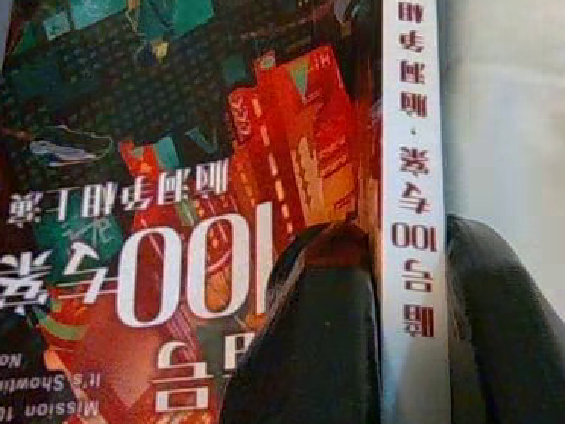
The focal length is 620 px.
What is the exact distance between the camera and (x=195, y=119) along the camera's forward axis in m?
0.145

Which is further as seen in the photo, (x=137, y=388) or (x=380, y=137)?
(x=137, y=388)

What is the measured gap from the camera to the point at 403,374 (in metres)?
0.076

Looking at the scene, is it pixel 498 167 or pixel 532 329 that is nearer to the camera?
pixel 532 329

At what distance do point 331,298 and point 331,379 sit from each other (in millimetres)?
11

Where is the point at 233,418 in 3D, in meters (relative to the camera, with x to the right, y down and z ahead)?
(-0.005, 0.021, 0.065)

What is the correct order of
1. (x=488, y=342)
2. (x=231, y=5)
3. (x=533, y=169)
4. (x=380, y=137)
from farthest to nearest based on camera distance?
(x=231, y=5), (x=533, y=169), (x=380, y=137), (x=488, y=342)

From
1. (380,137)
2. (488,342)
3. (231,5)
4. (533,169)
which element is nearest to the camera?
(488,342)

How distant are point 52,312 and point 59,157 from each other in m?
0.038

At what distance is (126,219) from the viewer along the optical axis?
142mm

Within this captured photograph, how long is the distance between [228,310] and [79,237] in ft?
0.135

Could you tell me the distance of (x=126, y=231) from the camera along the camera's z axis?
0.463 ft

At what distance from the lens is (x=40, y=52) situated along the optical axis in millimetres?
168

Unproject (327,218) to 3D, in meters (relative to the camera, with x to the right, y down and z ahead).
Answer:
(0.009, 0.001, 0.126)

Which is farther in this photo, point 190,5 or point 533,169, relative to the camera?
point 190,5

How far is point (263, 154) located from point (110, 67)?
0.167ft

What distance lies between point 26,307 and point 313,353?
97 millimetres

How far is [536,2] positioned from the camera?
135 mm

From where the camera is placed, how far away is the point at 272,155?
0.444 feet

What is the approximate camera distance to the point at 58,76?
16.3 cm

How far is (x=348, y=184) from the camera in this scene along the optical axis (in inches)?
4.96

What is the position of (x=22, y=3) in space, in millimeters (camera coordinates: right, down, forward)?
(-71, -57, 175)
